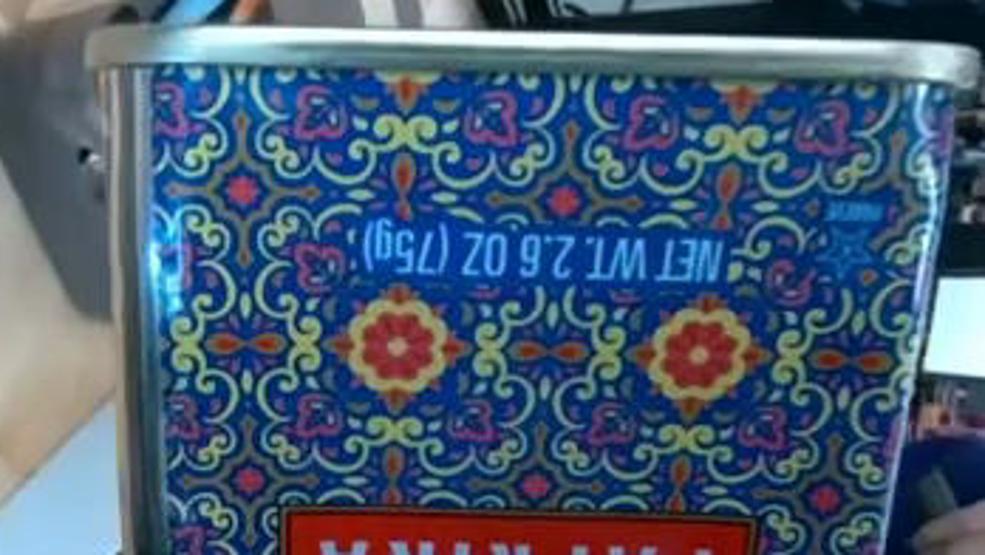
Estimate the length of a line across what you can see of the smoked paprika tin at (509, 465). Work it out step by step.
True size ≈ 5.8 cm
Endpoints: (122, 462), (892, 468)
Size in the image = sqrt((892 - 122)^2 + (468 - 462)^2) = 770 px
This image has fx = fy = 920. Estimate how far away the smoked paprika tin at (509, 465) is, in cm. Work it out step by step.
Distance = focal length * true size / size in the image = 920 * 5.8 / 770 = 6.9 cm
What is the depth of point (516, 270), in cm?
6.5
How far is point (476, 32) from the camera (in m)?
0.062
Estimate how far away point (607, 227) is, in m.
0.064
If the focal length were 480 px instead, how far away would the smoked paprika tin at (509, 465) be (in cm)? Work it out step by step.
Distance = focal length * true size / size in the image = 480 * 5.8 / 770 = 3.6 cm
